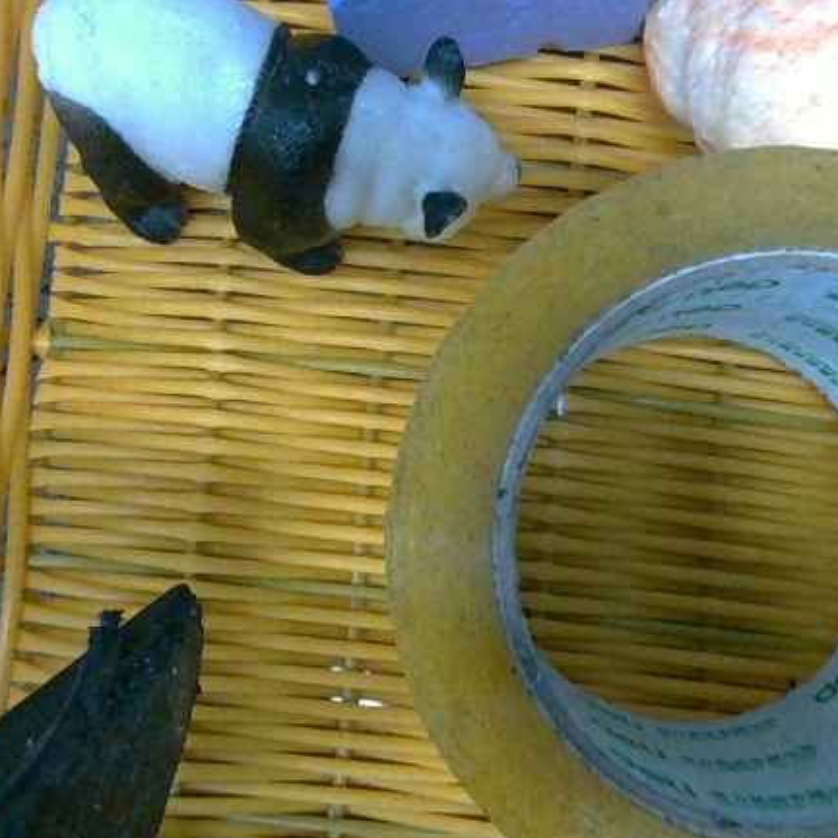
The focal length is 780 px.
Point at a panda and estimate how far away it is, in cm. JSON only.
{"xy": [175, 94], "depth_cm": 11.4}
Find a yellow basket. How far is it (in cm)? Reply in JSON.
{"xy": [80, 419], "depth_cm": 15.2}
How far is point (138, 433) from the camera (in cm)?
15.3
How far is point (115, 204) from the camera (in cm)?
14.5
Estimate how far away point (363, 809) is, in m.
0.150
